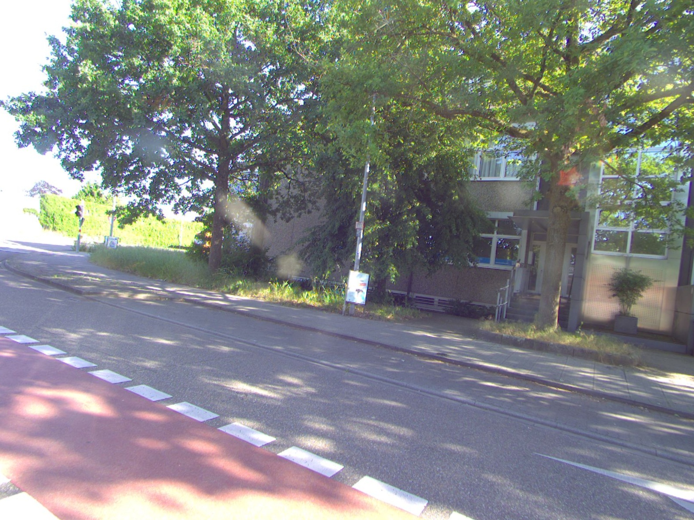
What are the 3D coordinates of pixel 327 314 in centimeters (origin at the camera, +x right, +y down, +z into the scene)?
(-54, 148, 1189)

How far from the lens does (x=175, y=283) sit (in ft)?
50.2

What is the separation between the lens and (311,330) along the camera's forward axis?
959cm

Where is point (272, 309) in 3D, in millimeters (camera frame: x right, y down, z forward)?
(-2075, 1313, 11814)

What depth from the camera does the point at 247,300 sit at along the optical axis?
1275cm

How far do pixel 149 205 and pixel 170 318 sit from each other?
1175 cm

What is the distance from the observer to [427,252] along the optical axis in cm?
1687

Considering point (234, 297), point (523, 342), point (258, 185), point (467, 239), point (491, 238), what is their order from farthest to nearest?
point (258, 185), point (491, 238), point (467, 239), point (234, 297), point (523, 342)

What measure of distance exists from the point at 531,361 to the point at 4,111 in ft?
52.7

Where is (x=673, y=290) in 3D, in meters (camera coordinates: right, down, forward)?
(11.74, 1.06, 15.58)

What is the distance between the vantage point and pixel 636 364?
9009 millimetres

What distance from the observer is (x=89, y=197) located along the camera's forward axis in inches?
2708

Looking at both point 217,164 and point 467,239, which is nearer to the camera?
point 467,239

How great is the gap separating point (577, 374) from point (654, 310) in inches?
418

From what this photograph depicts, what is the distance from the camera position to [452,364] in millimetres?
7984

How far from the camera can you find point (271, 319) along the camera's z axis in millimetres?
10239

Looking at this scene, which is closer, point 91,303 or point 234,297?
point 91,303

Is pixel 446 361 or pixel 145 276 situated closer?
pixel 446 361

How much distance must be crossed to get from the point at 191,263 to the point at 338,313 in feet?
30.4

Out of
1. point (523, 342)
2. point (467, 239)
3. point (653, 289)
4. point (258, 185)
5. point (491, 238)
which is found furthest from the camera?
point (258, 185)

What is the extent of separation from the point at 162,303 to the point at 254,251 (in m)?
8.11

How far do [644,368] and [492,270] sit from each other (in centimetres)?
993

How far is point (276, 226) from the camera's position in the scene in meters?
25.2
